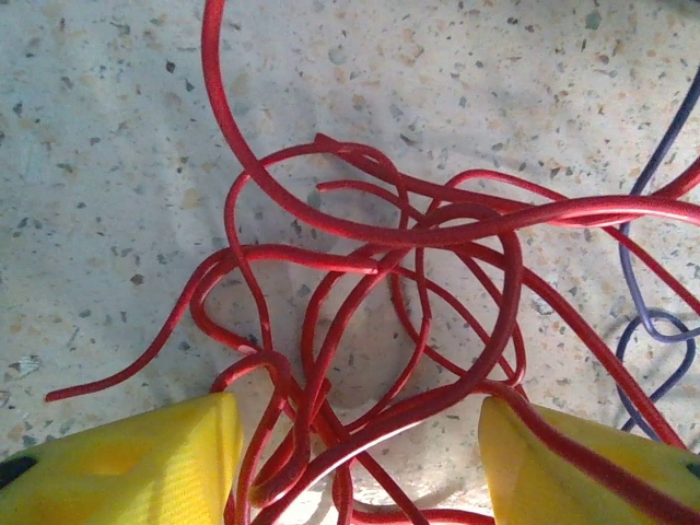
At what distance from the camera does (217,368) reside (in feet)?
0.310

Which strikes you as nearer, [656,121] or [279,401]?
[279,401]

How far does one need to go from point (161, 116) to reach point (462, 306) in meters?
0.081

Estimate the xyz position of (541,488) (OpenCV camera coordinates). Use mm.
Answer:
(29, 34, 64)

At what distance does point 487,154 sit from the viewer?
4.08 inches

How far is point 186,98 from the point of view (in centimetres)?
9.0

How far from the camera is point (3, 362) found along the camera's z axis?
86mm

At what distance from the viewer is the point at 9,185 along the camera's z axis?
0.279ft

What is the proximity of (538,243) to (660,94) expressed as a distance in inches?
2.08

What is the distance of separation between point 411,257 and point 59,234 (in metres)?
0.076

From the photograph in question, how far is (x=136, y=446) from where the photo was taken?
0.233ft

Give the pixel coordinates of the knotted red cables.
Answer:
(416,234)

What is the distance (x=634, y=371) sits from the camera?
0.377 ft

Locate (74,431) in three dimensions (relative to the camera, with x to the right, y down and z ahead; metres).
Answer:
(-0.059, 0.036, 0.090)

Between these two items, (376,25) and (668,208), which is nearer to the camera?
(668,208)

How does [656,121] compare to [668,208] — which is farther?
[656,121]

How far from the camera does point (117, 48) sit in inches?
3.44

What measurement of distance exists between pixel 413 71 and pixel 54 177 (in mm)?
81
